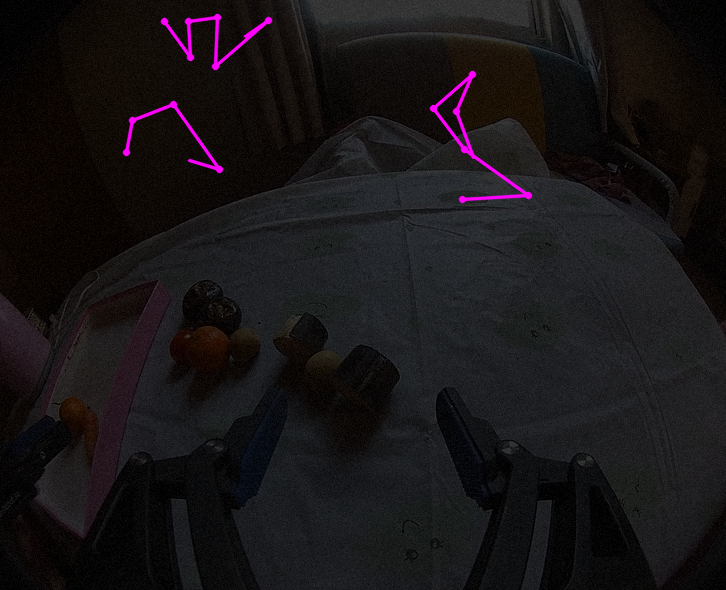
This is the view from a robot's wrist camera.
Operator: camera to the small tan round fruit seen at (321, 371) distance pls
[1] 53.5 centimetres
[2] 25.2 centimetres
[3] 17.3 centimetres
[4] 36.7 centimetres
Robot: 3
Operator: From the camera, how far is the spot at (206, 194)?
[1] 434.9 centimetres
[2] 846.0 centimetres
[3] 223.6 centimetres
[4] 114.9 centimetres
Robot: 4
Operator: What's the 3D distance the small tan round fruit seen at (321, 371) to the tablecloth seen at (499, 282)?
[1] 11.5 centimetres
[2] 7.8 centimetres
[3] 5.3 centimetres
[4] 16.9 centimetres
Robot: 4
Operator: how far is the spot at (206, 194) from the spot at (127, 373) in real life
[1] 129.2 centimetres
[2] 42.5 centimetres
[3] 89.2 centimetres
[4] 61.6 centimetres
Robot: 1
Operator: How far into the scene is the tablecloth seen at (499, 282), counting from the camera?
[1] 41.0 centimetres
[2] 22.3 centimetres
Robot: 2
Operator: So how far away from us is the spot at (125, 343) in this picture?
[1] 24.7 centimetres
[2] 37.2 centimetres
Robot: 1
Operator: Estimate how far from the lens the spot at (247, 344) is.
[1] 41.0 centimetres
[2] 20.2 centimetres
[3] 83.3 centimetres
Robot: 2
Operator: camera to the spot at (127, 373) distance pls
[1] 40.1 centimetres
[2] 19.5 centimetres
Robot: 2
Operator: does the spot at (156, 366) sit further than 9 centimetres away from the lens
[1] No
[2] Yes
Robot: 2
